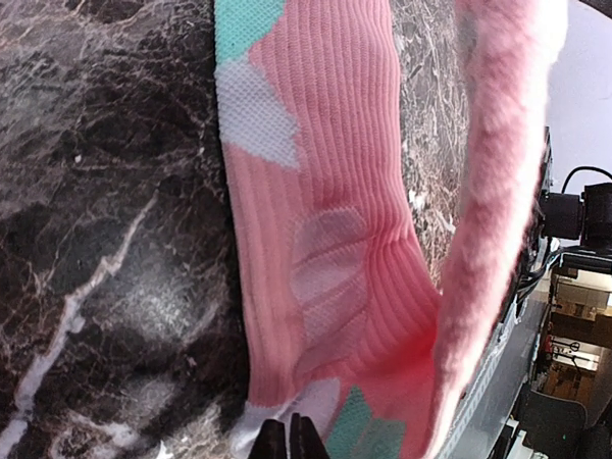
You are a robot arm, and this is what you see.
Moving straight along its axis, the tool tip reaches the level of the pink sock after 3.8 centimeters.
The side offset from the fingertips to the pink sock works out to 2.8 centimeters right.
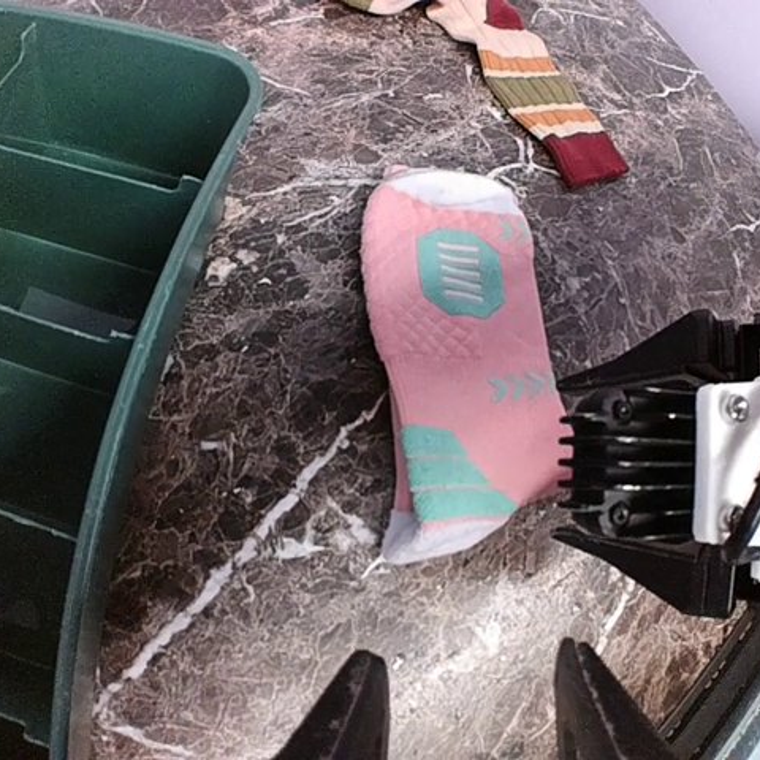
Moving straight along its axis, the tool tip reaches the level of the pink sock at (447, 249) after 21.4 centimeters.
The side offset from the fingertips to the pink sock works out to 1.0 centimeters left.
